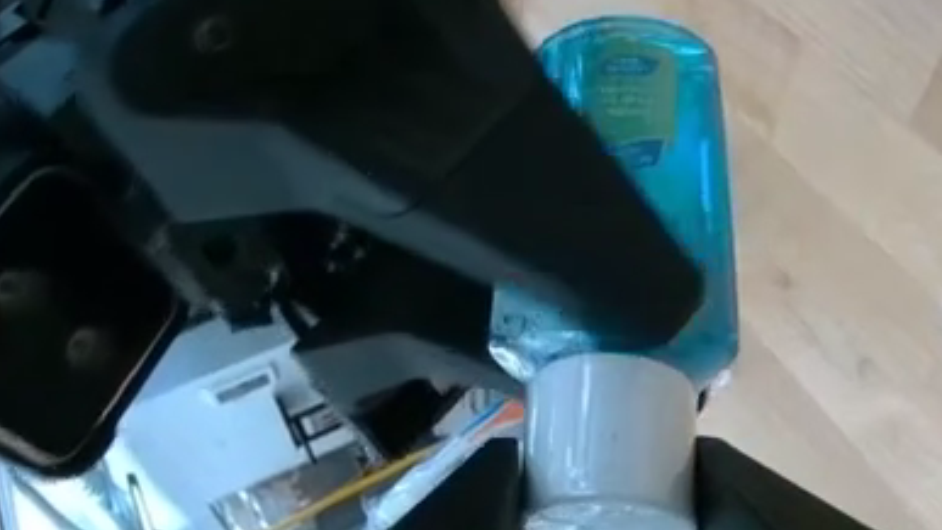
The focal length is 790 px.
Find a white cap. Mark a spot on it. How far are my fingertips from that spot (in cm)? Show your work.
Where the fingertips would meet: at (602, 466), depth ≈ 11.0 cm
White cap: at (612, 402), depth ≈ 9.6 cm
Forward = object depth - fingertip depth = 9.6 - 11.0 = -1.4 cm
Right of the fingertips ≈ 0.0 cm
Down from the fingertips ≈ -1.0 cm
Distance = sqrt(forward^2 + right^2 + down^2) = sqrt((-1.4)^2 + 0.0^2 + (-1.0)^2) = 1.7 cm
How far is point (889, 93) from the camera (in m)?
0.258
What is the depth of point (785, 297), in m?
0.349
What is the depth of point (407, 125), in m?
0.108
